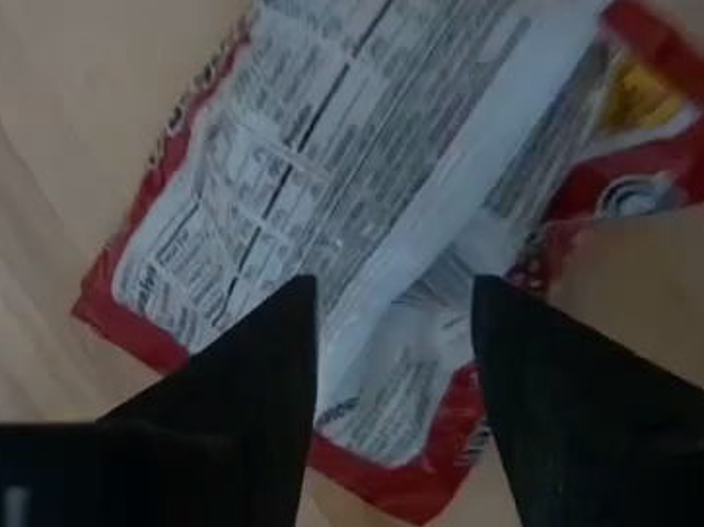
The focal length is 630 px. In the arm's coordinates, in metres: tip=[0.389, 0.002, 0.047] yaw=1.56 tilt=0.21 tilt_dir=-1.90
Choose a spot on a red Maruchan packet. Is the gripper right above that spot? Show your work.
Red Maruchan packet: at (384, 137)
Spot straight below the gripper: (418, 265)
Offset right in the picture ≈ -0.007 m
Offset up in the picture ≈ 0.027 m
Picture right, in the arm's axes = (cos(yaw), sin(yaw)) = (cos(1.56), sin(1.56)) = (0.011, 1.000)
Picture up, in the arm's axes = (-sin(yaw), cos(yaw)) = (-1.000, 0.011)
Move = offset right * picture right + offset up * picture up = -0.007 * (0.011, 1.000) + 0.027 * (-1.000, 0.011) = (-0.027, -0.007) m
Goal = tip + move = (0.389, 0.002) + (-0.027, -0.007) = (0.362, -0.005) m
Distance to move = sqrt((-0.027)^2 + (-0.007)^2) = 0.028 m
Lined up (within 0.02 m)? 0.028 >= 0.02, so no
